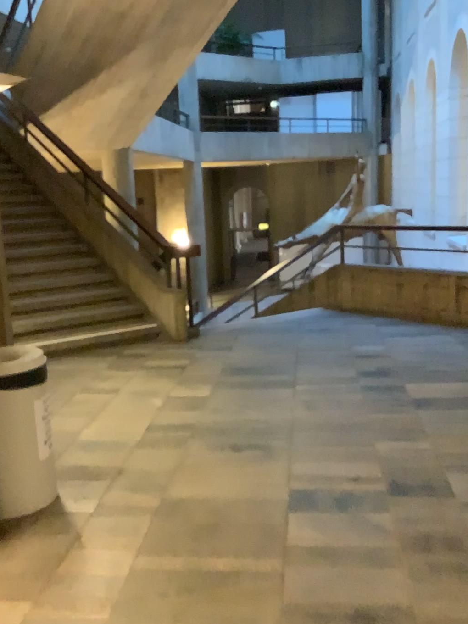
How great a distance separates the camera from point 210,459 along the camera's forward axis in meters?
3.98

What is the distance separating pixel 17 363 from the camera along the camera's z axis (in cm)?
340

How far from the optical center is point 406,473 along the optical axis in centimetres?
368

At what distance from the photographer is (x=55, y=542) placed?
3130mm

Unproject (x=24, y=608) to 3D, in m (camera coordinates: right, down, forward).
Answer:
(-0.76, 1.07, 2.63)

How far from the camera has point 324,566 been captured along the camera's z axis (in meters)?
2.83

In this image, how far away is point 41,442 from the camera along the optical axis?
137 inches

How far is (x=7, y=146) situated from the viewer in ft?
14.7

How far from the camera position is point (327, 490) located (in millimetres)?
3520

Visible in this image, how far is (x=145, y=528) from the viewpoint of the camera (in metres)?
3.21
